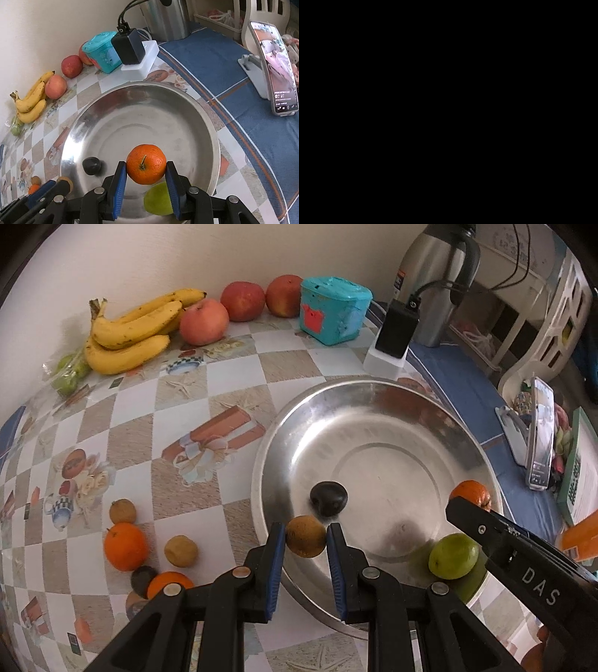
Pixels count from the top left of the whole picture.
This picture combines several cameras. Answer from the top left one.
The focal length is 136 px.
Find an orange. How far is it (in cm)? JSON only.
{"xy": [146, 164], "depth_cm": 10.9}
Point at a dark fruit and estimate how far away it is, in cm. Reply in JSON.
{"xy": [91, 166], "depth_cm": 18.5}
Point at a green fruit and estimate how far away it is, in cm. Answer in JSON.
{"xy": [158, 197], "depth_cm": 12.7}
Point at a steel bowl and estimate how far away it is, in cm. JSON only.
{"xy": [145, 102], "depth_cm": 21.9}
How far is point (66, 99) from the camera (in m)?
0.320
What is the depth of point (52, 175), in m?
0.227
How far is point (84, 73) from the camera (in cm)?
35.5
